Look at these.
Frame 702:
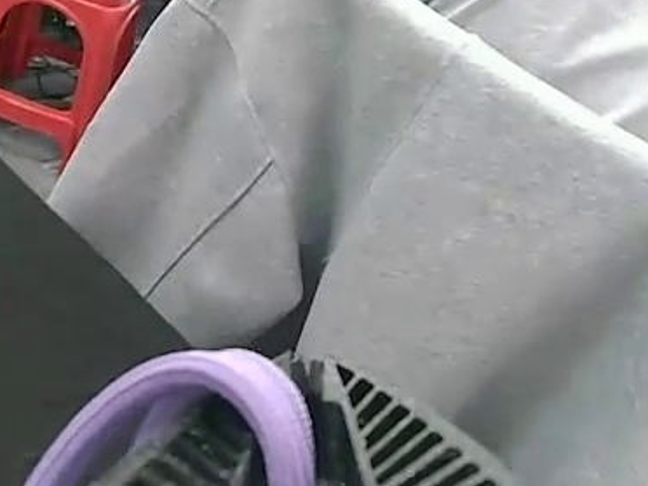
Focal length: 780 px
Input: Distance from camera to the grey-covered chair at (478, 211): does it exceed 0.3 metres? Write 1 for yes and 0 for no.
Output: 1
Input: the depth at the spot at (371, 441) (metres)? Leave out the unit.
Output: 0.106
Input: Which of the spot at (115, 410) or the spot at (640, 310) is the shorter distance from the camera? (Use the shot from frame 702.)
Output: spot at (115, 410)
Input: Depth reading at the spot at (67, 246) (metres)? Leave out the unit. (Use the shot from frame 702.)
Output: 0.507
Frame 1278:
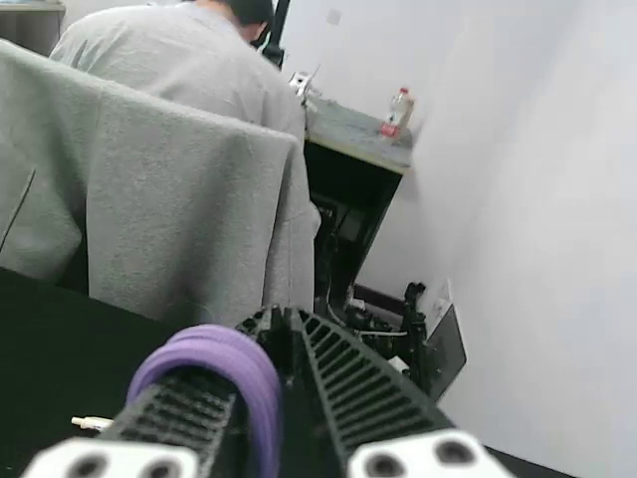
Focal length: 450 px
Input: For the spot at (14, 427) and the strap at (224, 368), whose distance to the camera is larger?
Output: spot at (14, 427)
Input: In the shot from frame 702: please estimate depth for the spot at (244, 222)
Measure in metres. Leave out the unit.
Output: 0.570
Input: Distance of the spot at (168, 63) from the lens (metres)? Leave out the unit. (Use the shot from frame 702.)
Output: 0.572
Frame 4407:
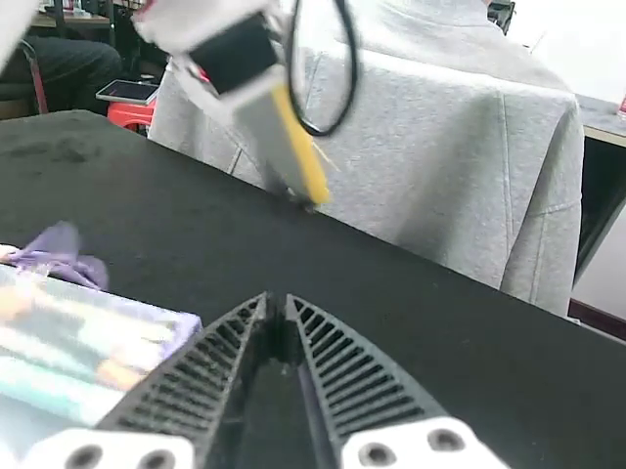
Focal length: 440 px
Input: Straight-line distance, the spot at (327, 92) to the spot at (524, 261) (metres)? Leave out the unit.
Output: 0.326
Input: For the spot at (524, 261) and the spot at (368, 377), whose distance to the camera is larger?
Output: spot at (524, 261)
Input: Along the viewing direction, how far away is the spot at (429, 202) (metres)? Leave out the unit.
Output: 0.564
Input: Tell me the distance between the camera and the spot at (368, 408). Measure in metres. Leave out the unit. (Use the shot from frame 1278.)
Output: 0.090
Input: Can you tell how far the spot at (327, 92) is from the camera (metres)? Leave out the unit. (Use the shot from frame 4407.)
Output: 0.572
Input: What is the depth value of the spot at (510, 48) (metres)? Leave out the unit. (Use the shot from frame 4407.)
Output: 0.506
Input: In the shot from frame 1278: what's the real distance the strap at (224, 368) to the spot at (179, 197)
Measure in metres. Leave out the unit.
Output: 0.542
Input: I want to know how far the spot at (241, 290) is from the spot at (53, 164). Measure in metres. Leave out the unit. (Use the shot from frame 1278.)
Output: 0.299
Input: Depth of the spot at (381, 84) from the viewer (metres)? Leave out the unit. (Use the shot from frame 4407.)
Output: 0.541
